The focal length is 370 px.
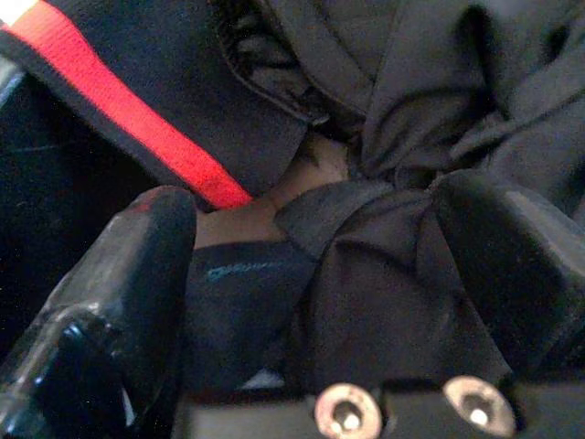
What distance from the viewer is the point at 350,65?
148 mm

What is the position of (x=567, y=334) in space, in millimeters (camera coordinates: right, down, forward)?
(43, 19, 58)

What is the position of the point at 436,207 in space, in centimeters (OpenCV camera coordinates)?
(4.0, -0.2, 10.3)

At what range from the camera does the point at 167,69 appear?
13.0cm

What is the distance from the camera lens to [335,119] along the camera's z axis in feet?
0.559

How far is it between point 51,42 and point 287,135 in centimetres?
9.2

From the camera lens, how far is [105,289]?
0.185 feet

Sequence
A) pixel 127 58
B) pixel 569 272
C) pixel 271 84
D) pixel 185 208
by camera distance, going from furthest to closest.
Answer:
1. pixel 271 84
2. pixel 127 58
3. pixel 185 208
4. pixel 569 272

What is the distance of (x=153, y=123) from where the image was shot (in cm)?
13.3

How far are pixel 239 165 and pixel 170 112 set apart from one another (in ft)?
0.114

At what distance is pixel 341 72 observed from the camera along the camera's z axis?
14.9 cm

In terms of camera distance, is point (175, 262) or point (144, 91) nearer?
point (175, 262)

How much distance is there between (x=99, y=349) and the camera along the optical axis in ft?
0.178

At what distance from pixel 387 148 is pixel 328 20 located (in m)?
0.057

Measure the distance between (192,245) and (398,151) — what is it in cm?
10.8

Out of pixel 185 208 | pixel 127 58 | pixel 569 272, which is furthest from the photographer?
pixel 127 58

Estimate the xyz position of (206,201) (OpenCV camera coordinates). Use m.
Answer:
(-0.036, -0.005, 0.154)

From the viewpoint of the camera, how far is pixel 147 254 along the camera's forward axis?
0.065 metres

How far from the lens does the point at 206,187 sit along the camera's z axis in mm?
150

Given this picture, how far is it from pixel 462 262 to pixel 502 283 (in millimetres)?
15

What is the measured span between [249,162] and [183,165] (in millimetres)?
29

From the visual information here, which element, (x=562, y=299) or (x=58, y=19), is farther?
(x=58, y=19)

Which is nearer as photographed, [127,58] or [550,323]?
[550,323]
